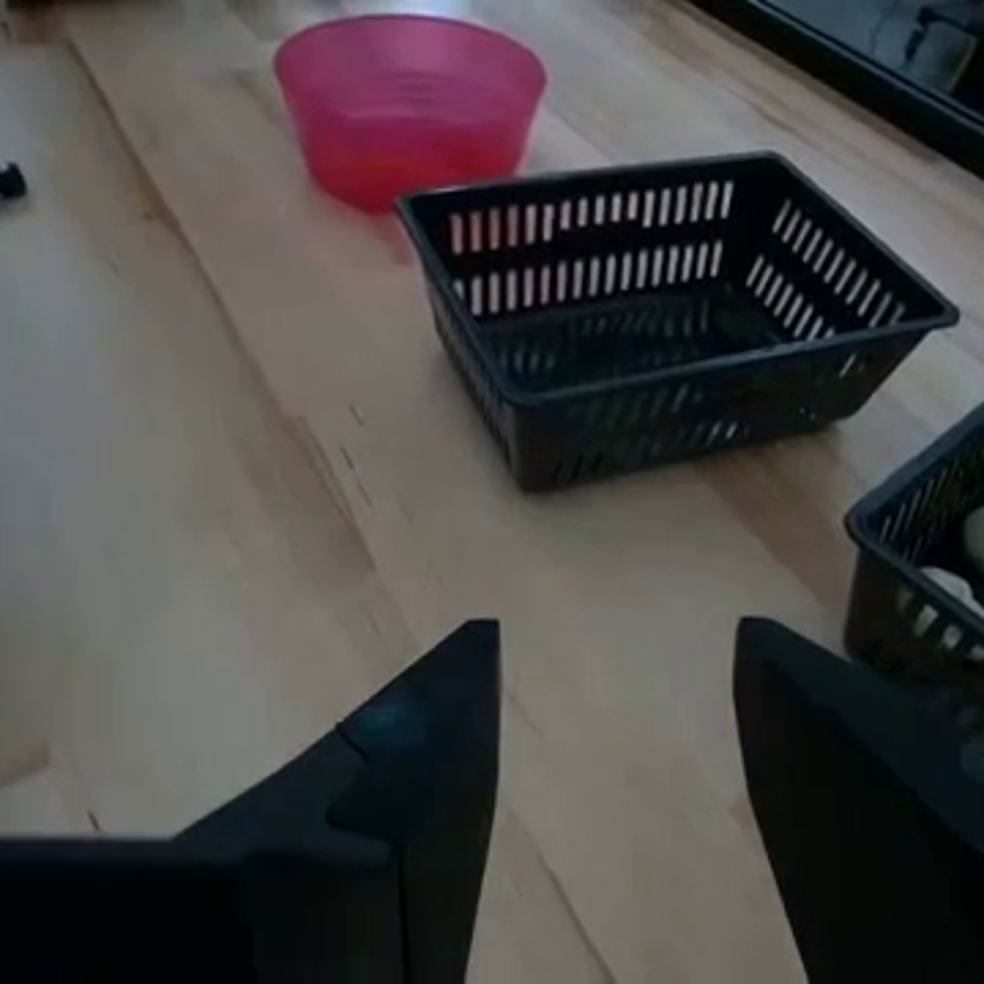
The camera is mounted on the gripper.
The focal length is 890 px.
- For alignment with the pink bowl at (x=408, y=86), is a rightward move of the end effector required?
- No.
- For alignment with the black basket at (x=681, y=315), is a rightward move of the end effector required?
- Yes.
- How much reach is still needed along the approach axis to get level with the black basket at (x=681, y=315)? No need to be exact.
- 26 centimetres.
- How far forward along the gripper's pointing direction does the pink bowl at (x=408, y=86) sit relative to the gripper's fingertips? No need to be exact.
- 38 centimetres.
